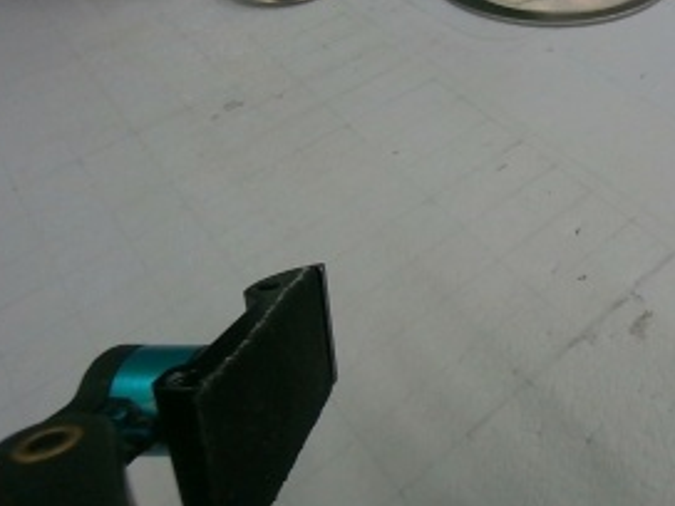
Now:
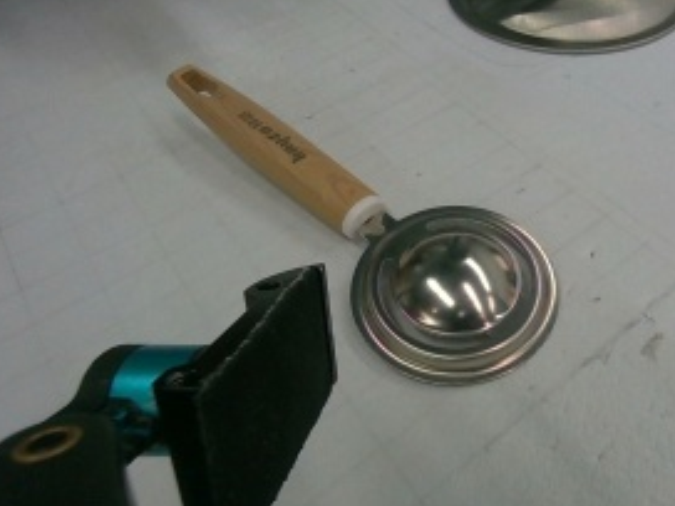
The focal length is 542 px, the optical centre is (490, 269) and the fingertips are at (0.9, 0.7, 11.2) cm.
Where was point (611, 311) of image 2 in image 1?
[598, 289]
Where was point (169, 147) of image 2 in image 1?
[132, 129]
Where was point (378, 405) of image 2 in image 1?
[356, 392]
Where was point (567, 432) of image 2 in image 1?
[553, 416]
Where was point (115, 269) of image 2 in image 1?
[73, 257]
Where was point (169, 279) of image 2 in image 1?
[132, 266]
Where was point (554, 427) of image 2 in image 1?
[540, 411]
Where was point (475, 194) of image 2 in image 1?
[454, 172]
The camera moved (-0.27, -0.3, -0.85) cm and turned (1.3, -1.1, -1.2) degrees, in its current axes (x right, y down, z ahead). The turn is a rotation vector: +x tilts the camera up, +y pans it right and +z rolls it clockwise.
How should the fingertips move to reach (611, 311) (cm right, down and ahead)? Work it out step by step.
In image 1: (598, 289)
Lens distortion: small
Without the rotation = (598, 289) rotated by (-1.3, 1.1, 1.2) degrees = (608, 304)
Parallax in y = 304 - 311 = -7 px, too small to triangulate
Depth ≈ 18.7 cm
Right of the camera = (x - centre x) · depth / focal length = (611 - 490) · 18.7 / 542 = 4.2 cm
Down from the camera = (y - centre y) · depth / focal length = (311 - 269) · 18.7 / 542 = 1.4 cm
From the fingertips = (right, down, depth) - fingertips = (4.2, 1.4, 18.7) - (0.9, 0.7, 11.2) = (3.3, 0.7, 7.5) cm
Would the fingertips close on that exact spot? no
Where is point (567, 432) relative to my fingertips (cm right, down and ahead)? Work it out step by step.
In image 1: (553, 416)
Lens distortion: small
Without the rotation = (553, 416) rotated by (-1.3, 1.1, 1.2) degrees = (561, 431)
Parallax in x = 561 - 567 = -6 px, too small to triangulate
Depth ≈ 16.2 cm
Right of the camera = (x - centre x) · depth / focal length = (567 - 490) · 16.2 / 542 = 2.3 cm
Down from the camera = (y - centre y) · depth / focal length = (432 - 269) · 16.2 / 542 = 4.9 cm
From the fingertips = (right, down, depth) - fingertips = (2.3, 4.9, 16.2) - (0.9, 0.7, 11.2) = (1.4, 4.2, 5.0) cm
Would the fingertips close on that exact spot? no
